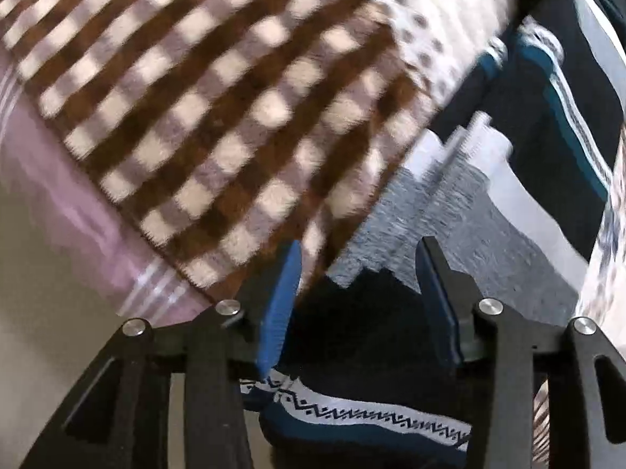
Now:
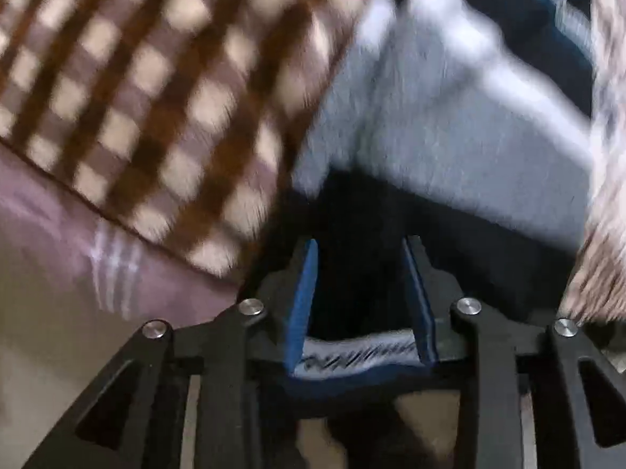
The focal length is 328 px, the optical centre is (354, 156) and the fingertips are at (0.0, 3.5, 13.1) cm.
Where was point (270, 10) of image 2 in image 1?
[338, 124]
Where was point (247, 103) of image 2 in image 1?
[305, 202]
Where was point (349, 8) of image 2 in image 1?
[403, 135]
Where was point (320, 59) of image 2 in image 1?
[371, 177]
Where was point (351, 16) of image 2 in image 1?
[403, 143]
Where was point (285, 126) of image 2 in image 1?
[330, 226]
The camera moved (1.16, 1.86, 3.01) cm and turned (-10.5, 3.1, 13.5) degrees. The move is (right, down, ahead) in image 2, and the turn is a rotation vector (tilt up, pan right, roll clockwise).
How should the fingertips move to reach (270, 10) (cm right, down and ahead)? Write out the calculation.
In image 1: (338, 124)
Lens distortion: too large to triangulate
Estimated depth ~ 11.5 cm
Right of the camera ~ -3.3 cm
Down from the camera ~ -5.7 cm
Offset = (right, down, depth) - fingertips = (-3.3, -5.7, 11.5) - (0.0, 3.5, 13.1) = (-3.3, -9.2, -1.6) cm
Between the fingers? no
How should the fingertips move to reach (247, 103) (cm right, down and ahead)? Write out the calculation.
In image 1: (305, 202)
Lens distortion: small
Corrected for the turn = (305, 202) rotated by (10.5, -3.1, -13.5) degrees = (293, 154)
Parallax in y = 154 - 103 = 51 px
Pixels from centre = 154 - 156 = -2 px
Depth = (focal length * move down - pixels from centre * move ahead) / parallax = (328 * 1.86 - (-2) * 3.01) / 51 = (610.08 - (-6.02)) / 51 = 616.1 / 51 = 12.1 cm
Right of the camera ~ -4.2 cm
Down from the camera ~ -2.1 cm
Offset = (right, down, depth) - fingertips = (-4.2, -2.1, 12.1) - (0.0, 3.5, 13.1) = (-4.2, -5.6, -1.0) cm
Between the fingers? no
